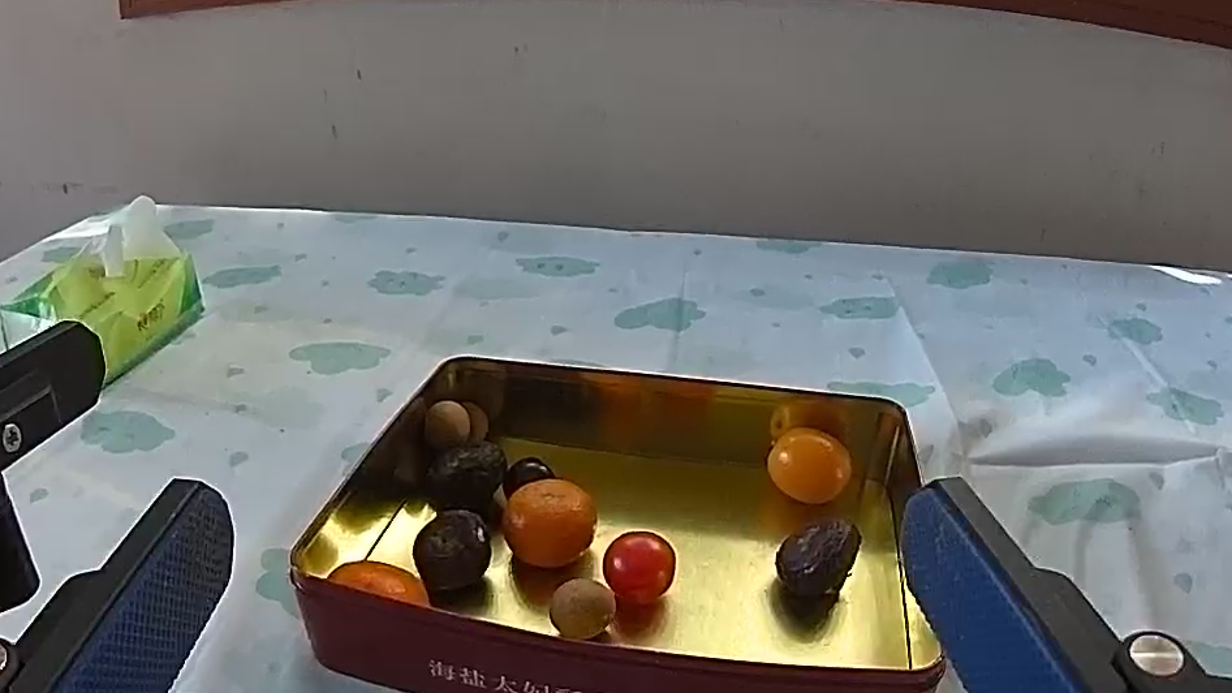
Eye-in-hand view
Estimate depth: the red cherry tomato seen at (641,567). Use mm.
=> Roughly 305 millimeters.
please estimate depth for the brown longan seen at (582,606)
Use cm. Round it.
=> About 29 centimeters.
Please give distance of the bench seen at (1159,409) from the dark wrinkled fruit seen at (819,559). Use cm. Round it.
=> Straight line: 30 centimeters.
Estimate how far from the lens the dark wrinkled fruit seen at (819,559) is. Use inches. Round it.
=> Approximately 12 inches.
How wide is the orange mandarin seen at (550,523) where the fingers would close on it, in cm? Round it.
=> Maybe 4 centimeters.
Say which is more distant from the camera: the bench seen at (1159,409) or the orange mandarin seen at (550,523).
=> Probably the bench.
